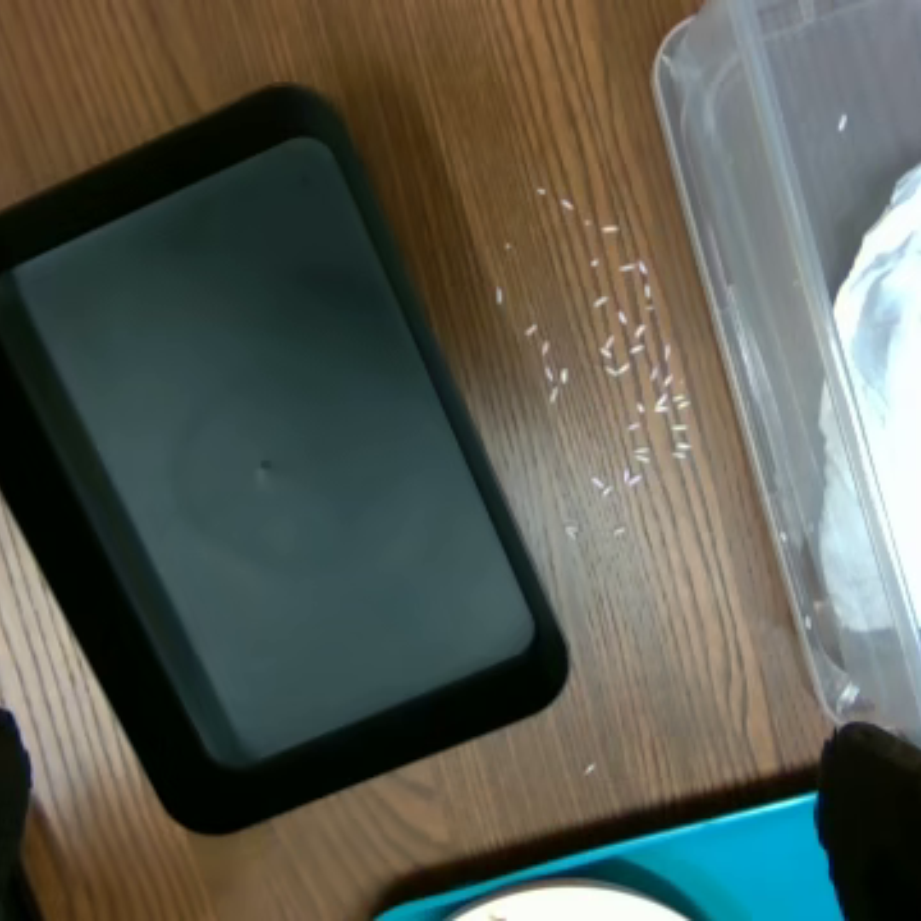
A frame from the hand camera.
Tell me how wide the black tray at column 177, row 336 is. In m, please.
approx. 0.192 m
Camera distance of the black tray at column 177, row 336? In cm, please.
approx. 36.5 cm
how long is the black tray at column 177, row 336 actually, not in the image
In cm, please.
approx. 28.5 cm
